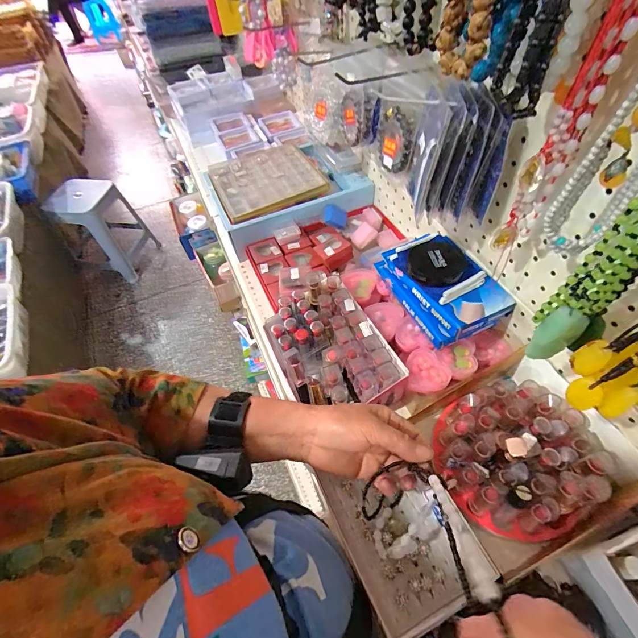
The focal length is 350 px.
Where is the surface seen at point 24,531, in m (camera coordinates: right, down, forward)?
(-0.138, 0.100, 0.162)

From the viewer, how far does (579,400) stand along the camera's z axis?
286mm

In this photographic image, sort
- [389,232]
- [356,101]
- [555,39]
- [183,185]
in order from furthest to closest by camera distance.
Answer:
[183,185] > [389,232] > [356,101] > [555,39]

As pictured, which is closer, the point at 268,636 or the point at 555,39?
the point at 268,636

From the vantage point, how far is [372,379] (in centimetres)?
41.6

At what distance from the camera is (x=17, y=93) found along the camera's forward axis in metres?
1.876

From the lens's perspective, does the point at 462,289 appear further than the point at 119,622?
Yes

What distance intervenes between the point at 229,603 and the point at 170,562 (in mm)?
47

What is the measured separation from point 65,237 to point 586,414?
195.2 centimetres

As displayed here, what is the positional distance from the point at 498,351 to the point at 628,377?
0.202 meters

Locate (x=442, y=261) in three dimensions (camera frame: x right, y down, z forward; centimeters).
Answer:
(15.6, -7.3, 43.8)

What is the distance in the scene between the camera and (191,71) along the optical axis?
1045 millimetres

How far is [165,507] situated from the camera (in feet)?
0.696

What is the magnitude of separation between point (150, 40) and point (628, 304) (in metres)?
1.347

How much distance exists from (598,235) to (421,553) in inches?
13.43

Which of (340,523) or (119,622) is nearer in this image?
(119,622)

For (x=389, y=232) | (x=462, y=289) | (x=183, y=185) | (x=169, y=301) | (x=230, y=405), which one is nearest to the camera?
(x=230, y=405)

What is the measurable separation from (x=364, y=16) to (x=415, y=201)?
0.232 meters

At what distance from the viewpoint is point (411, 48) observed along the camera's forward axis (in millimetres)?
346

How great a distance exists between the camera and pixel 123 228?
6.252 ft

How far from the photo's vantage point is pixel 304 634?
0.253 m

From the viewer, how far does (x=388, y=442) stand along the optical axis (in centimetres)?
31.8

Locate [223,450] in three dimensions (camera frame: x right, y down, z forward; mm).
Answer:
(-89, 123, 323)
